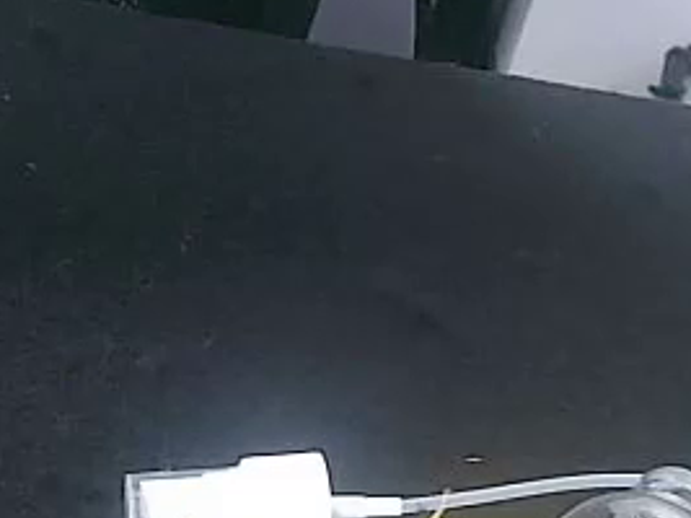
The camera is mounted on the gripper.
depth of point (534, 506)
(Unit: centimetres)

28.2 centimetres

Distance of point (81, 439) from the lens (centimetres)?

26.6 centimetres

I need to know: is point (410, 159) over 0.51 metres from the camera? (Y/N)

N

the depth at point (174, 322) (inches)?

12.0 inches

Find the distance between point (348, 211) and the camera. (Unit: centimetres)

36.2 centimetres

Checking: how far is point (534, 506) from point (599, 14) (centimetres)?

203.3 centimetres

